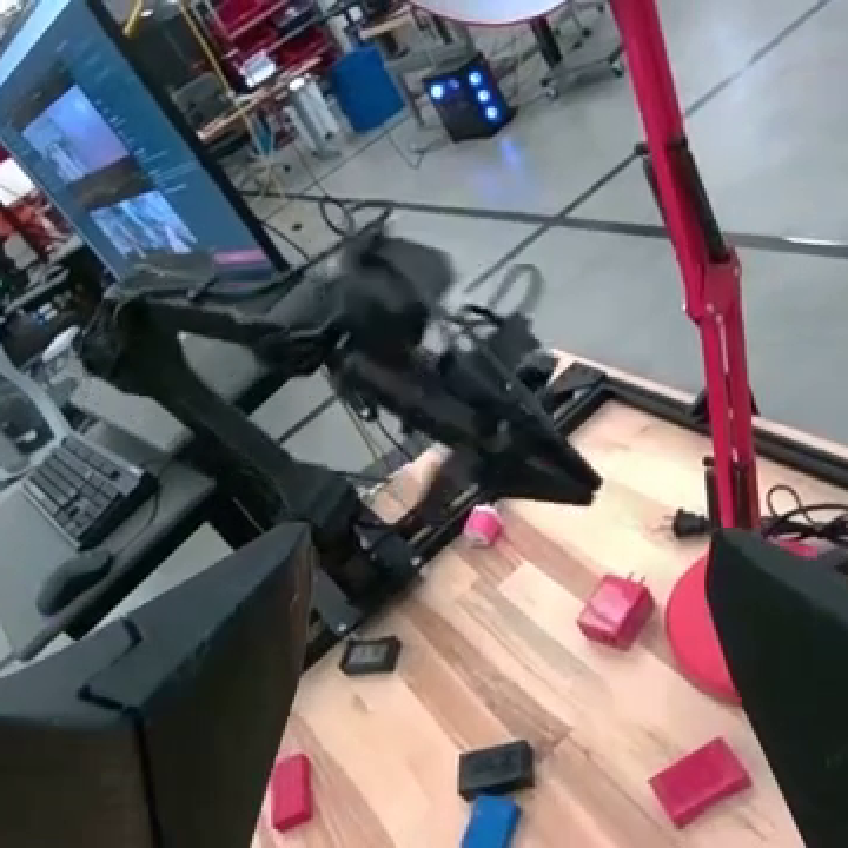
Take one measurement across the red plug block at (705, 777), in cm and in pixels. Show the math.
True size ≈ 6.0 cm
Edge pixels: (663, 804), (735, 759)
Size in pixels = sqrt((735 - 663)^2 + (804 - 759)^2) = 85 px
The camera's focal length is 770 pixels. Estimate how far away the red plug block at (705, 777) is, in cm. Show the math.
Distance = focal length * true size / size in pixels = 770 * 6.0 / 85 = 54.4 cm
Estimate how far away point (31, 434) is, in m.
3.05
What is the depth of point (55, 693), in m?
0.06
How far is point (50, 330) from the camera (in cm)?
337.0
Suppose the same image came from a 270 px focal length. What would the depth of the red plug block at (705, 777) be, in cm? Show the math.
Distance = focal length * true size / size in pixels = 270 * 6.0 / 85 = 19.1 cm
